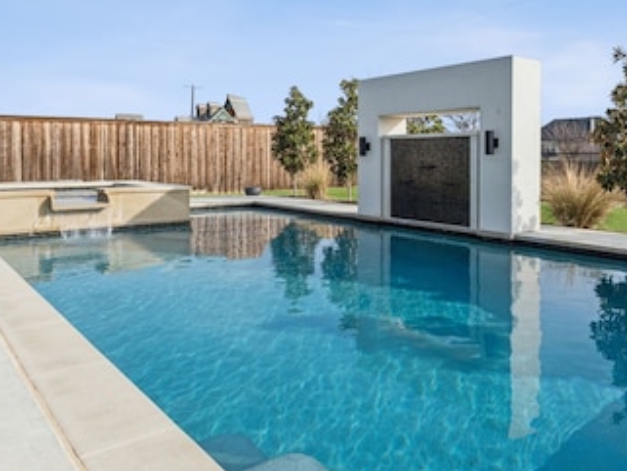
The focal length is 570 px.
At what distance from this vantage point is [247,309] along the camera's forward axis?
6.29 m

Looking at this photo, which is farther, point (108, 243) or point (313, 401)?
point (108, 243)

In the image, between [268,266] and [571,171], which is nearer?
[268,266]

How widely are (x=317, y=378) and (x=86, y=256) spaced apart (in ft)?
20.3

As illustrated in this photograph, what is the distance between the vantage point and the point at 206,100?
46.2m

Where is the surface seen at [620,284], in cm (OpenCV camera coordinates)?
(376, 62, 664)

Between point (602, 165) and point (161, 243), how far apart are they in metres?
7.89

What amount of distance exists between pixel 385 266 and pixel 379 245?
69.3 inches

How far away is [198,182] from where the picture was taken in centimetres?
1861

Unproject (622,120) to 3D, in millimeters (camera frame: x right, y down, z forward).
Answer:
(5241, -1931, 8890)

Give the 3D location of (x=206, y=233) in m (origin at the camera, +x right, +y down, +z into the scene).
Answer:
(-2.00, -0.09, 11.69)

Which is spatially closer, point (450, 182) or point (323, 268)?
point (323, 268)

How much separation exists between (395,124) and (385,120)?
252 mm

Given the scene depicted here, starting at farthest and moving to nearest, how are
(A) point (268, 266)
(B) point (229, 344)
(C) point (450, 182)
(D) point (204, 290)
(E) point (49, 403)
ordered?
1. (C) point (450, 182)
2. (A) point (268, 266)
3. (D) point (204, 290)
4. (B) point (229, 344)
5. (E) point (49, 403)

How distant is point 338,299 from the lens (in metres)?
6.55

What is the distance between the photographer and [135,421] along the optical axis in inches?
118

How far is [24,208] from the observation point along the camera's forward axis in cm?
1152

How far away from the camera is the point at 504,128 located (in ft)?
30.8

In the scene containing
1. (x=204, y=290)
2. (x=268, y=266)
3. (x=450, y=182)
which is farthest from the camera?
(x=450, y=182)

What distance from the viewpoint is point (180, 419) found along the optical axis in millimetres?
3891

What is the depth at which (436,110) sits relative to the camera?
1071 cm

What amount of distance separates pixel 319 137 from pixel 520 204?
10758 mm

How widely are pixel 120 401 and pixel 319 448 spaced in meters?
1.08
